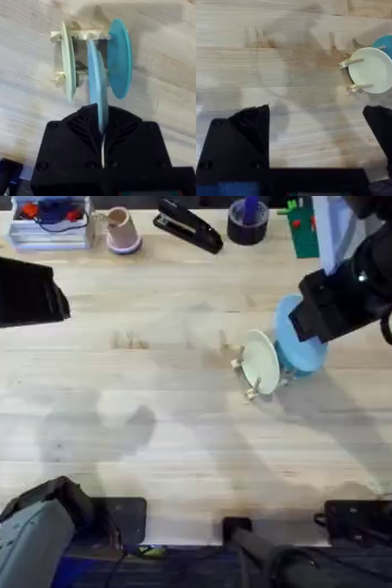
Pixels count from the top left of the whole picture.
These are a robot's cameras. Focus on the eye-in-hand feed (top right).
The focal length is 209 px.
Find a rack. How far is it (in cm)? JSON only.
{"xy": [351, 76], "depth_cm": 53.9}
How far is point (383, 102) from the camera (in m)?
0.585
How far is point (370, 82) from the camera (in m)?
0.504
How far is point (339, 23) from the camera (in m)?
0.547
